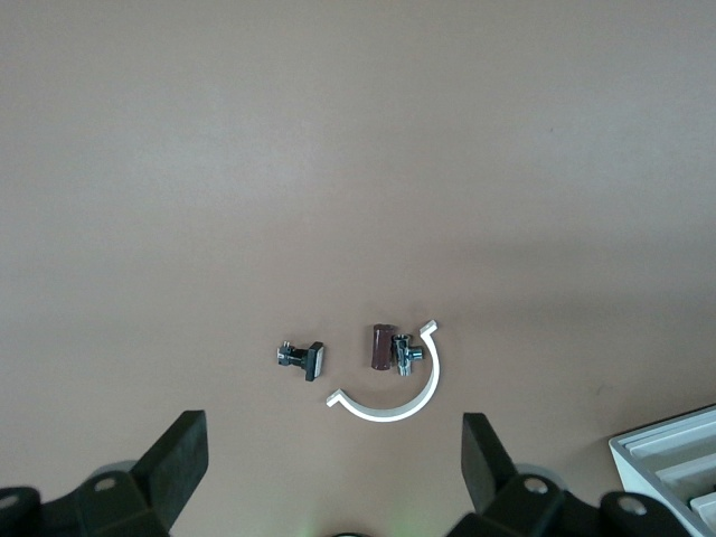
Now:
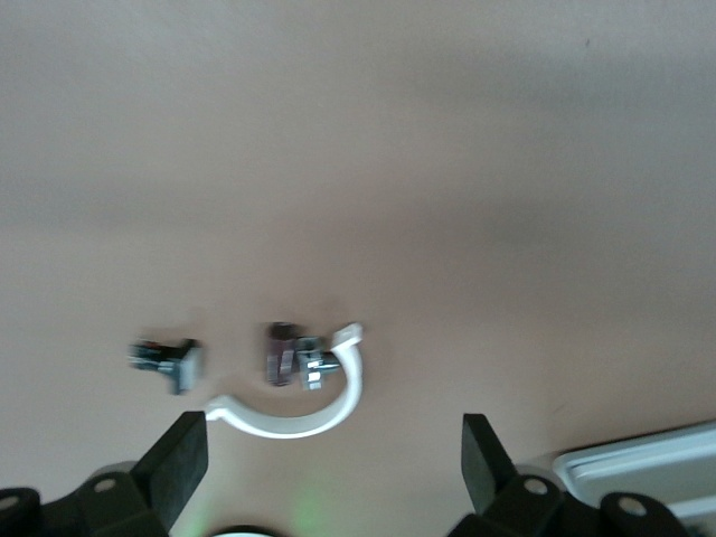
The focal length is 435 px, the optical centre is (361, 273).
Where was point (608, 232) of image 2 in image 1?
[596, 239]
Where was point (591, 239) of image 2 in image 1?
[586, 245]
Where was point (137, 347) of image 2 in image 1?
[278, 350]
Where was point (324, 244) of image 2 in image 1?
[409, 262]
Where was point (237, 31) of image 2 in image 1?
[357, 142]
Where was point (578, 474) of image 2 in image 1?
[632, 448]
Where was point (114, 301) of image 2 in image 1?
[271, 314]
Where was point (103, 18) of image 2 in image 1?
[288, 144]
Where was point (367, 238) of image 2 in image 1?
[436, 256]
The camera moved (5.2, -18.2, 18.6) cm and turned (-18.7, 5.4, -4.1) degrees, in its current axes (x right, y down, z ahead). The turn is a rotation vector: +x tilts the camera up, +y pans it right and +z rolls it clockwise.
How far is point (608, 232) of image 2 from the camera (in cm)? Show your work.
In image 1: (596, 239)
Lens distortion: small
With the camera's turn undone = (596, 239) rotated by (18.7, -5.4, 4.1) degrees = (567, 109)
Disparity in y = 109 − 232 = -123 px
Pixels from centre = 109 − 273 = -164 px
Depth = (focal length × move down − pixels from centre × move ahead) / disparity = (435 × (-18.2) − (-164) × 18.6) / (-123) = (-7917 − (-3050.4)) / (-123) = -4866.6 / (-123) = 39.6 cm
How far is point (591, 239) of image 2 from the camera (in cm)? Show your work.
In image 1: (586, 245)
Lens distortion: small
With the camera's turn undone = (586, 245) rotated by (18.7, -5.4, 4.1) degrees = (556, 115)
Disparity in y = 115 − 239 = -124 px
Pixels from centre = 115 − 273 = -158 px
Depth = (focal length × move down − pixels from centre × move ahead) / disparity = (435 × (-18.2) − (-158) × 18.6) / (-124) = (-7917 − (-2938.8)) / (-124) = -4978.2 / (-124) = 40.1 cm
